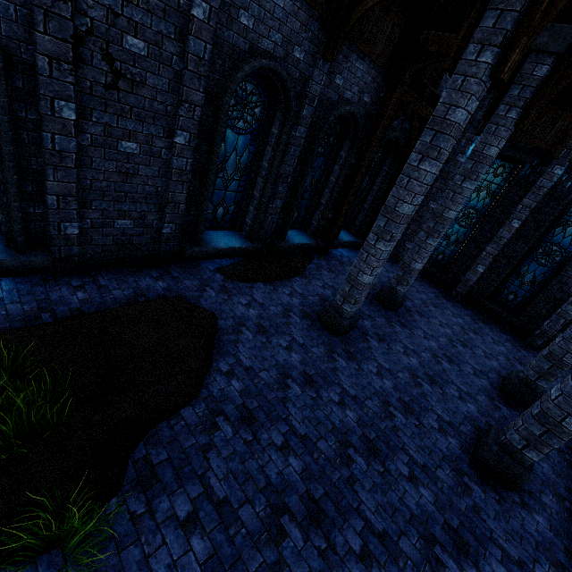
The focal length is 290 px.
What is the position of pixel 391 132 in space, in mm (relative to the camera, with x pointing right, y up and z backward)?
(3625, 5246, -9789)

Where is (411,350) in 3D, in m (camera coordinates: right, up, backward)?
(3.33, -1.72, -7.59)

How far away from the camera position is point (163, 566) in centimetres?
279

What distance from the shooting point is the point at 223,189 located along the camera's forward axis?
7395 millimetres

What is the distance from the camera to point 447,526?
4.04 metres

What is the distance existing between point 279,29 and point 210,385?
6.83 metres

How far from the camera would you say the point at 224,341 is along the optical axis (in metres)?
5.55

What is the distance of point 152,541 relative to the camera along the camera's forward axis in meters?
2.91

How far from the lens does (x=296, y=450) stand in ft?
13.9

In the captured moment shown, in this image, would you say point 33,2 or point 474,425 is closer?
point 33,2

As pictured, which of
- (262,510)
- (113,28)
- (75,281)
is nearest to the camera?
(262,510)

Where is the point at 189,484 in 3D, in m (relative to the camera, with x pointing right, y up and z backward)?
(-1.15, -2.38, -3.42)

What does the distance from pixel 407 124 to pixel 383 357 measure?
28.5 feet

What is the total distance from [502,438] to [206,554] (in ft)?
16.4

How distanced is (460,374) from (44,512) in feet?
27.4

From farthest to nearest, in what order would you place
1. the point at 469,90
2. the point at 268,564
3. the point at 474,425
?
the point at 474,425 > the point at 469,90 > the point at 268,564

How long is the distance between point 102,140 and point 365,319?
23.5ft

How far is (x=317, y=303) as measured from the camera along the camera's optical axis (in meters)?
7.98

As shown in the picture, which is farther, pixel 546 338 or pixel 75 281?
pixel 546 338

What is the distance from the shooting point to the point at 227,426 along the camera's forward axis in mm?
4168

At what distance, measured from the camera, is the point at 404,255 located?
13.4 meters

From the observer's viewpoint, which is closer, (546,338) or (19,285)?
(19,285)

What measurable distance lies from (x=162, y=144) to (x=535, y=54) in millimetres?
8034
